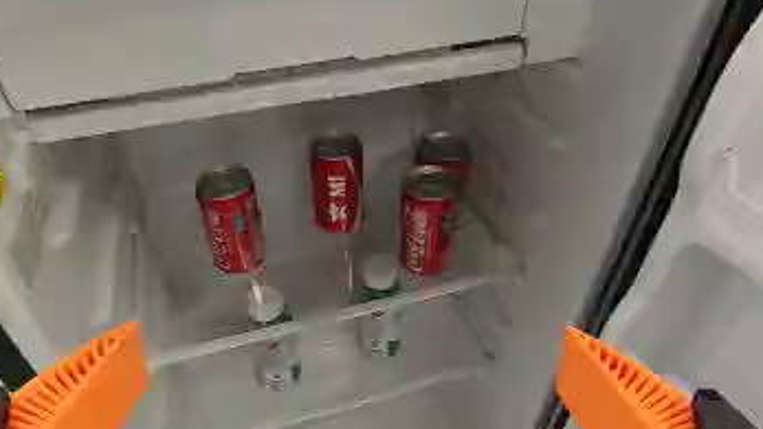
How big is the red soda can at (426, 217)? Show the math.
Real size ≈ 11.4 cm
Endpoints: (419, 274), (434, 165)
Size in the image = √((434 − 419)² + (274 − 165)²) = 110 px
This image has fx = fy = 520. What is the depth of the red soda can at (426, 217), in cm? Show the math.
Depth = focal length × real size ÷ size in the image = 520 × 11.4 ÷ 110 = 53.9 cm
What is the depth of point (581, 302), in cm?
46.6
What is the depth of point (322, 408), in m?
0.644
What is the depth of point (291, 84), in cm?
35.0
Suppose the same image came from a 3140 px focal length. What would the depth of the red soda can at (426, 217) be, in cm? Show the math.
Depth = focal length × real size ÷ size in the image = 3140 × 11.4 ÷ 110 = 325.4 cm
